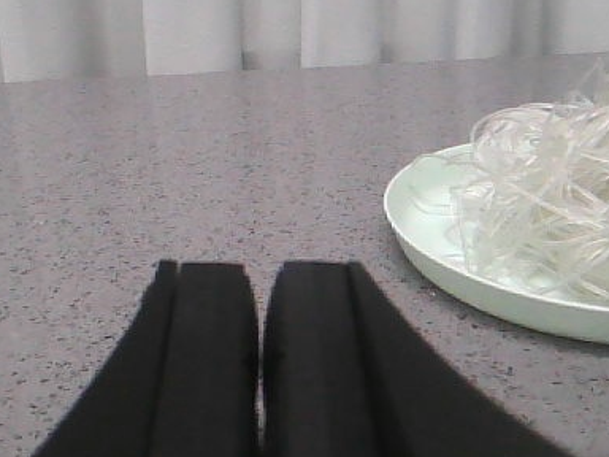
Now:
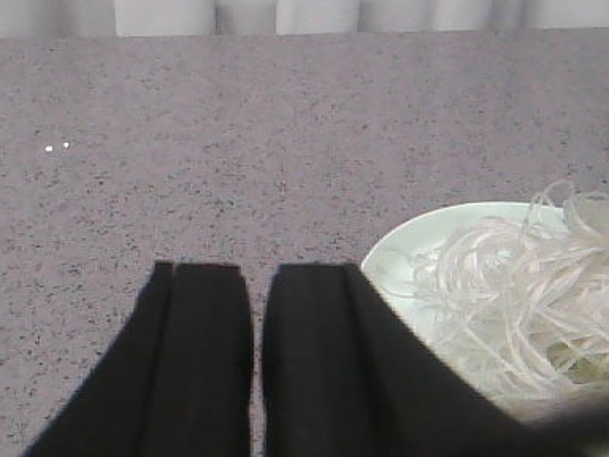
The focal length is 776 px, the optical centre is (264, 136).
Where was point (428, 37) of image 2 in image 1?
[451, 64]
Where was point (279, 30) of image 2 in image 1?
[304, 65]
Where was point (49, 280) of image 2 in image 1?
[77, 223]
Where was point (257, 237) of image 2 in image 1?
[288, 188]
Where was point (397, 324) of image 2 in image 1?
on the gripper
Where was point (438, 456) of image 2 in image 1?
on the gripper
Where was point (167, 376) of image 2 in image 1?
on the gripper
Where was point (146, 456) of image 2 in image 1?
on the gripper
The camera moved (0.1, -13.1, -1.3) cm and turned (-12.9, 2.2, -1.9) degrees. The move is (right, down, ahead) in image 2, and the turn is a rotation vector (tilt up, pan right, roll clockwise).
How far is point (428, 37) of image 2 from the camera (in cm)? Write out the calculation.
Match in image 1: (451, 64)
Lens distortion: small
Corrected for the turn = (451, 64) rotated by (12.9, -2.2, 1.9) degrees = (433, -112)
Shift in y = -112 - 37 = -149 px
Pixels from centre = -112 - 136 = -248 px
Depth = (focal length * move down - pixels from centre * move ahead) / shift = (776 * (-13.1) - (-248) * (-1.3)) / (-149) = (-10165.6 - 322.4) / (-149) = -10488 / (-149) = 70.4 cm
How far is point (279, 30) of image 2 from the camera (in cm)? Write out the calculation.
Match in image 1: (304, 65)
Lens distortion: small
Corrected for the turn = (304, 65) rotated by (12.9, -2.2, 1.9) degrees = (281, -117)
Shift in y = -117 - 30 = -147 px
Pixels from centre = -117 - 136 = -253 px
Depth = (focal length * move down - pixels from centre * move ahead) / shift = (776 * (-13.1) - (-253) * (-1.3)) / (-147) = (-10165.6 - 328.9) / (-147) = -10494.5 / (-147) = 71.4 cm
